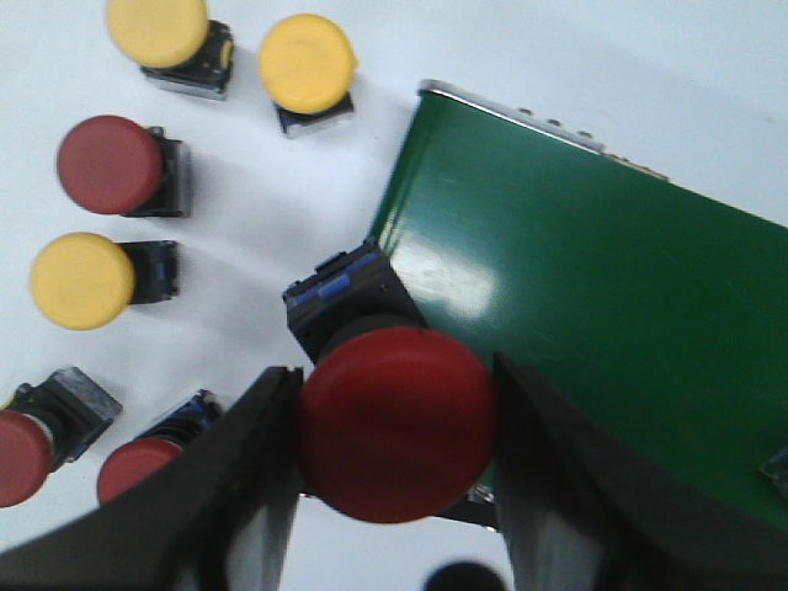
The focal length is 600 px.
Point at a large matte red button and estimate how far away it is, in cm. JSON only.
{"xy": [398, 409], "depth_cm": 11.1}
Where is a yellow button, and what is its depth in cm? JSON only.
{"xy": [83, 273], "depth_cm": 23.4}
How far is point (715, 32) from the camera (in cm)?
33.0
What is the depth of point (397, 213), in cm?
25.0
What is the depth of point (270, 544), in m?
0.099
